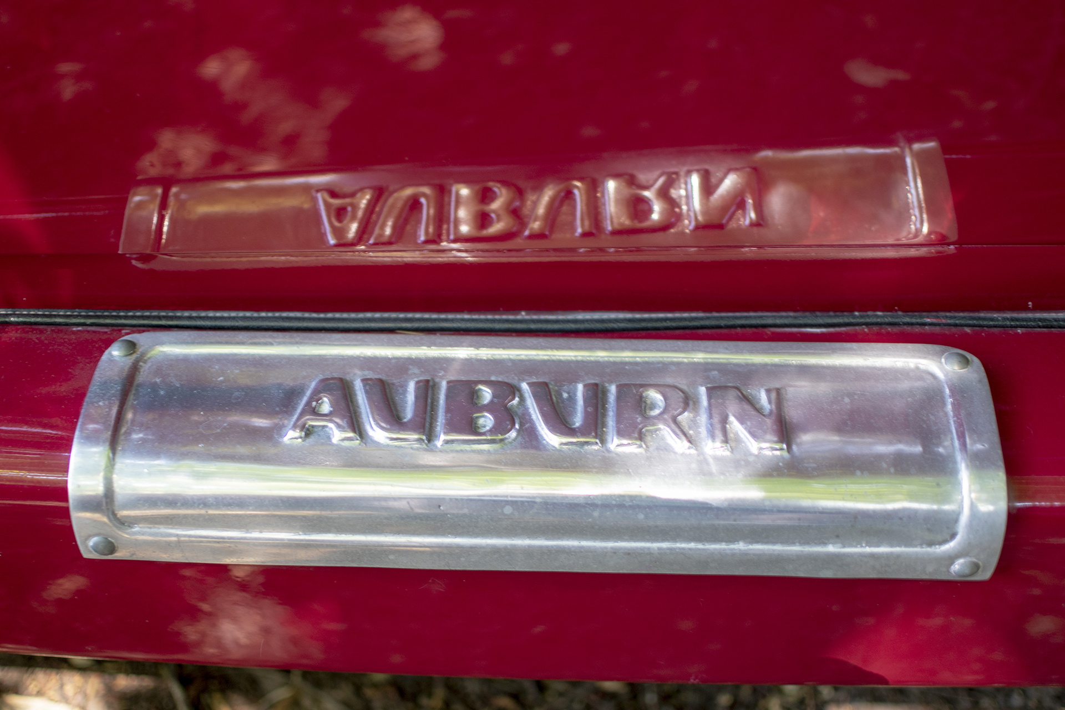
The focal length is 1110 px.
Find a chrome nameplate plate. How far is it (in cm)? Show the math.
Location: (542, 454)
Edges: (76, 447), (1002, 473)
Apparent size = √((1002 - 76)² + (473 - 447)²) = 926 px
True size ≈ 29.1 cm
Depth = focal length × true size / apparent size = 1110 × 29.1 / 926 = 34.9 cm
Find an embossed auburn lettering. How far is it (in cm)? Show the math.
Location: (541, 414)
Edges: (298, 410), (784, 419)
Apparent size = √((784 - 298)² + (419 - 410)²) = 486 px
True size ≈ 15.5 cm
Depth = focal length × true size / apparent size = 1110 × 15.5 / 486 = 35.4 cm
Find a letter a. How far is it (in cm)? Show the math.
Location: (325, 413)
Edges: (287, 441), (347, 394)
Apparent size = √((347 - 287)² + (441 - 394)²) = 76 px
True size ≈ 2.5 cm
Depth = focal length × true size / apparent size = 1110 × 2.5 / 76 = 36.5 cm
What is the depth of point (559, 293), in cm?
38.8
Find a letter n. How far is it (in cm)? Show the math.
Location: (745, 420)
Edges: (709, 407), (786, 435)
Apparent size = √((786 - 709)² + (435 - 407)²) = 82 px
True size ≈ 2.6 cm
Depth = focal length × true size / apparent size = 1110 × 2.6 / 82 = 35.2 cm
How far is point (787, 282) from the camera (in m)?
0.382
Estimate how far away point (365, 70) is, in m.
0.390
